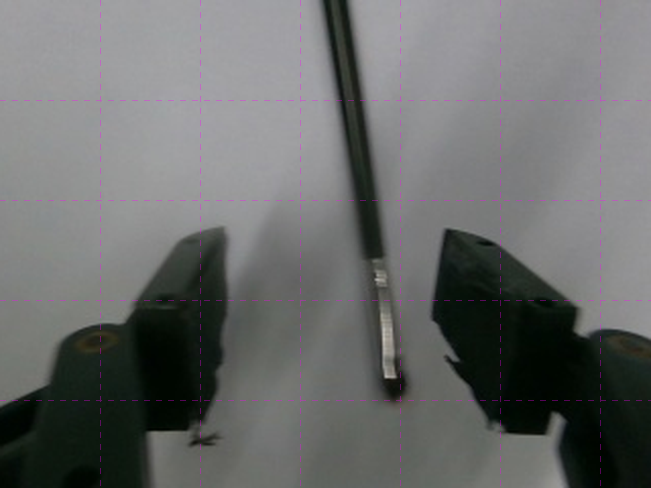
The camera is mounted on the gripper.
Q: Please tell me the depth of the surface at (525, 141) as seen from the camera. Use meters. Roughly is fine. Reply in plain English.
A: The picture puts the surface at (525, 141) at a depth of 0.14 metres.
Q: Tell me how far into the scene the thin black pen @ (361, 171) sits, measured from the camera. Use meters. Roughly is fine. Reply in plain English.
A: In this image, the depth of the thin black pen @ (361, 171) is roughly 0.13 metres.
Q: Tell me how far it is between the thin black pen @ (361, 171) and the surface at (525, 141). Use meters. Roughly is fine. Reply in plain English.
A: Going straight from the thin black pen @ (361, 171) to the surface at (525, 141) covers 0.05 metres.
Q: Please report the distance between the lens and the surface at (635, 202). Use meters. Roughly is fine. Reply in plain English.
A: The picture puts the surface at (635, 202) at a depth of 0.15 metres.
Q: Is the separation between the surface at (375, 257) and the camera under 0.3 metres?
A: yes
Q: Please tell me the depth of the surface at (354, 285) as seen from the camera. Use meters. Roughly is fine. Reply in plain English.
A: The camera's distance to the surface at (354, 285) comes out to 0.14 metres.
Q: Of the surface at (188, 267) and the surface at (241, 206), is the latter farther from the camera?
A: yes
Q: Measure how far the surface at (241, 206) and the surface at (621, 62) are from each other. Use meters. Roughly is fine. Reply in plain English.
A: The direct distance between the surface at (241, 206) and the surface at (621, 62) works out to 0.12 metres.
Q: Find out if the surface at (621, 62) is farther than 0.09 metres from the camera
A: yes
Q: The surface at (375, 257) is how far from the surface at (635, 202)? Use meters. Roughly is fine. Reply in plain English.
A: The surface at (635, 202) and the surface at (375, 257) sit about 0.09 metres from each other.
